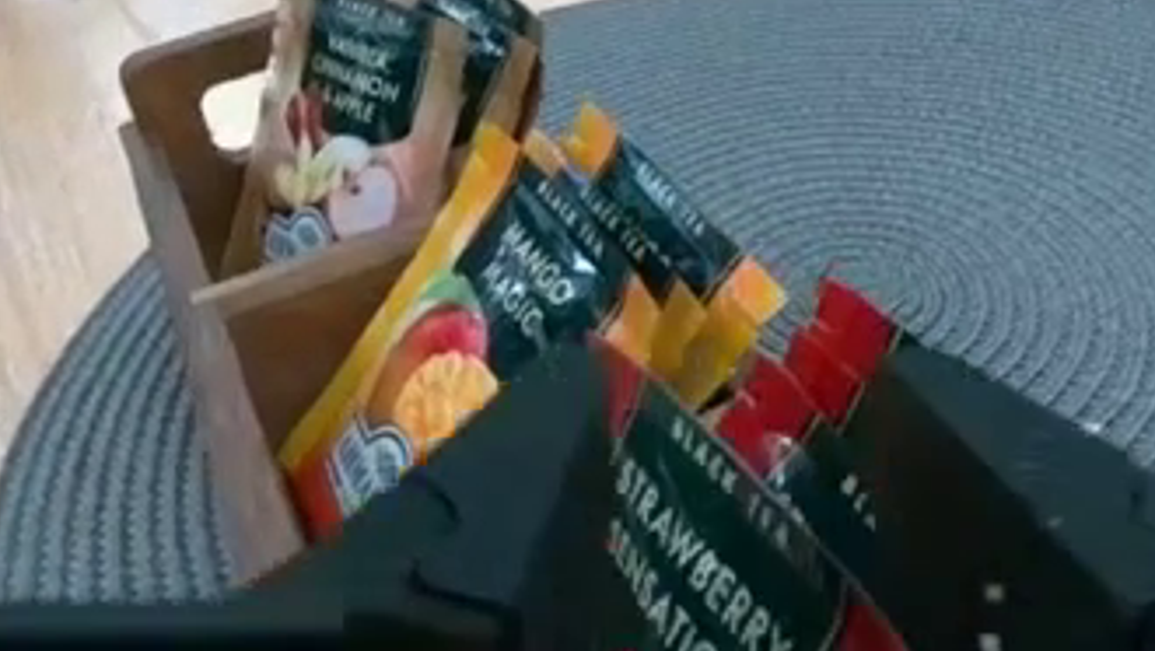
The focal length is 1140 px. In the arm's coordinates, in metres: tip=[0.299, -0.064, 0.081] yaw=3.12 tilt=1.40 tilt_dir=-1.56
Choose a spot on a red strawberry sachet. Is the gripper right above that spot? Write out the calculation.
Red strawberry sachet: at (694, 596)
Going straight down, the gripper lands at: (756, 512)
Gap right in the picture ≈ -0.007 m
Gap up in the picture ≈ -0.005 m
Picture right, in the arm's axes = (cos(yaw), sin(yaw)) = (cos(3.12), sin(3.12)) = (-1.000, 0.022)
Picture up, in the arm's axes = (-sin(yaw), cos(yaw)) = (-0.022, -1.000)
Move = gap right × picture right + gap up × picture up = -0.007 × (-1.000, 0.022) + (-0.005) × (-0.022, -1.000) = (0.007, 0.005) m
Goal = tip + move = (0.299, -0.064) + (0.007, 0.005) = (0.306, -0.059) m
Length of the move = √(0.007² + 0.005²) = 0.009 m
Lined up (within 0.02 m)? 0.009 < 0.02, so yes
